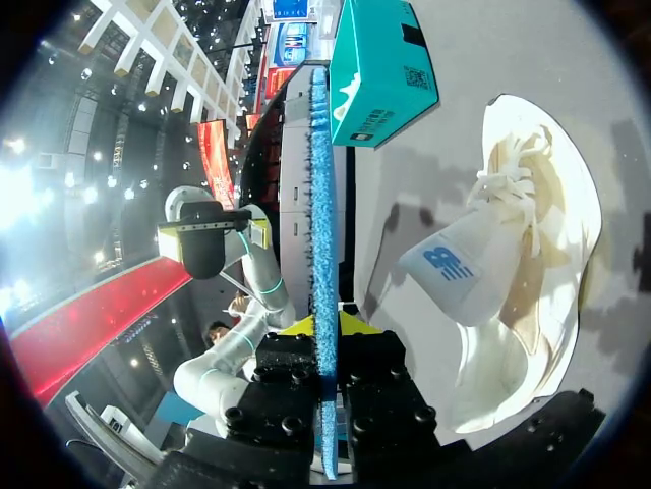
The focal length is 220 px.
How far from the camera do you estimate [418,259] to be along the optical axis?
108 mm

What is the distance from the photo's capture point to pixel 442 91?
0.258m

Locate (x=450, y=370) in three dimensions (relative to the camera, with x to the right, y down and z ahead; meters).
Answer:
(0.194, 0.220, 0.257)

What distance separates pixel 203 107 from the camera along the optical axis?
4734 mm

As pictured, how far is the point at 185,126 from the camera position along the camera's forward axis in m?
4.251

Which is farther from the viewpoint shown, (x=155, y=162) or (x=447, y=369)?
(x=155, y=162)

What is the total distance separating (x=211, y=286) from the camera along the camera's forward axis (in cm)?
497.9

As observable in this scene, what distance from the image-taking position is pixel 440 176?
31.3 cm

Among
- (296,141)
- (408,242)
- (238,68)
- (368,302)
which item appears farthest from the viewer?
(238,68)

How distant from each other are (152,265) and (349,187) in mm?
4329

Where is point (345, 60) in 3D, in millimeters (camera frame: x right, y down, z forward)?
(48, -542, 513)

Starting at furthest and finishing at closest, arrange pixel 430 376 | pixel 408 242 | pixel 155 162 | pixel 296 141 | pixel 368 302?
1. pixel 155 162
2. pixel 296 141
3. pixel 368 302
4. pixel 408 242
5. pixel 430 376

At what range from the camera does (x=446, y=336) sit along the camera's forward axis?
0.942ft

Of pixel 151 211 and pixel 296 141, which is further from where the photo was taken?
pixel 151 211

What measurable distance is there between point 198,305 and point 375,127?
20.757 ft

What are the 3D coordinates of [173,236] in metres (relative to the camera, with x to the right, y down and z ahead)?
(-0.136, 0.002, 0.152)

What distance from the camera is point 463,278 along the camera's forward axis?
93mm

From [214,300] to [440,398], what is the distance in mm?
6008

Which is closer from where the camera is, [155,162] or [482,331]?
[482,331]

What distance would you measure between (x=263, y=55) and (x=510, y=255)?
26.917ft

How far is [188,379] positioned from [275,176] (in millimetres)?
2531

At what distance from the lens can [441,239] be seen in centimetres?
10.9

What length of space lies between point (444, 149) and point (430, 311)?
0.281 metres
